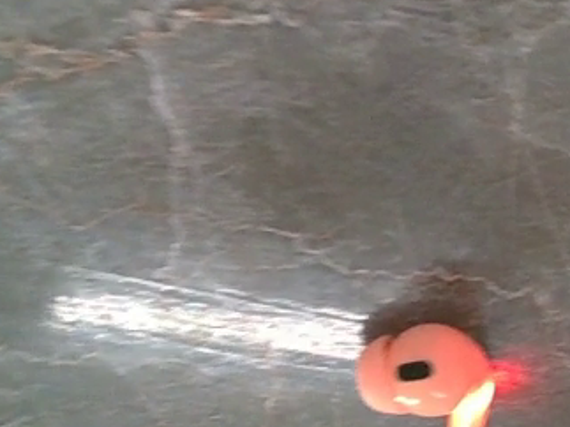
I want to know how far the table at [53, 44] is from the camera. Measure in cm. Around 10.9 cm
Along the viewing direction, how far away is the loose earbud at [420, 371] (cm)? Around 11.1 cm
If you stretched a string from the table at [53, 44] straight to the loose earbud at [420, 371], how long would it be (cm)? Around 7.6 cm
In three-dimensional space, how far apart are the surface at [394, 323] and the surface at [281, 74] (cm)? Around 4.7 cm
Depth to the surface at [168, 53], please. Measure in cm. Around 10.6 cm
